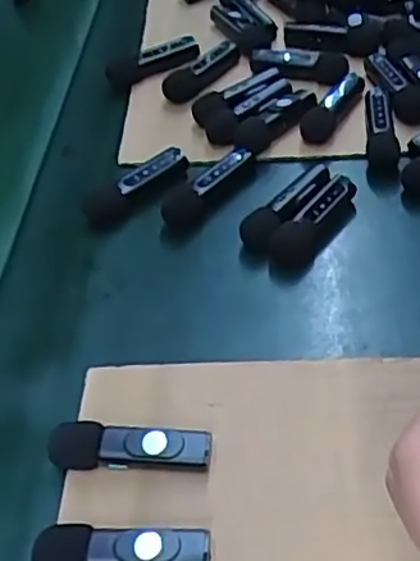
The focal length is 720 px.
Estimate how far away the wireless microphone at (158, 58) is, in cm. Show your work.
Edge pixels: (108, 80), (197, 43)
Physical span parallel to the image plane ≈ 6.5 cm
Span in pixels = √((197 - 108)² + (80 - 43)²) = 96 px
Distance = focal length × physical span / span in pixels = 720 × 6.5 / 96 = 48.8 cm
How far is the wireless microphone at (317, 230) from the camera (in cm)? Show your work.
Edge pixels: (353, 182), (274, 271)
Physical span parallel to the image plane ≈ 6.4 cm
Span in pixels = √((353 - 274)² + (271 - 182)²) = 119 px
Distance = focal length × physical span / span in pixels = 720 × 6.4 / 119 = 38.7 cm
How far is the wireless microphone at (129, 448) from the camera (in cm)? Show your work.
Edge pixels: (47, 447), (211, 445)
Physical span parallel to the image plane ≈ 6.8 cm
Span in pixels = √((211 - 47)² + (447 - 445)²) = 164 px
Distance = focal length × physical span / span in pixels = 720 × 6.8 / 164 = 29.9 cm
